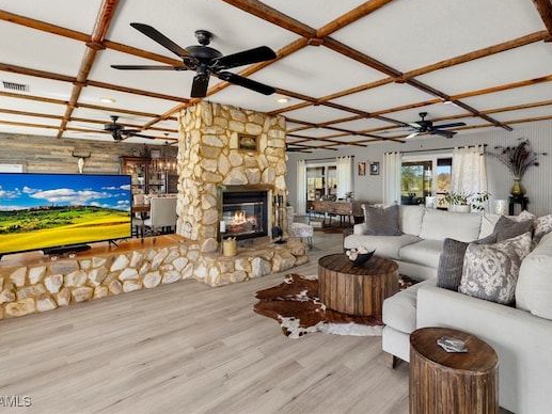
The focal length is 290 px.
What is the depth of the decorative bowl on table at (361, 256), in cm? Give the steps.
Opposite edges: (344, 253), (375, 250)
Real size: about 31.1 cm
Size in the image = sqrt((375 - 344)^2 + (253 - 250)^2) = 31 px
Distance from the camera = focal length * real size / size in the image = 290 * 31.1 / 31 = 290.9 cm
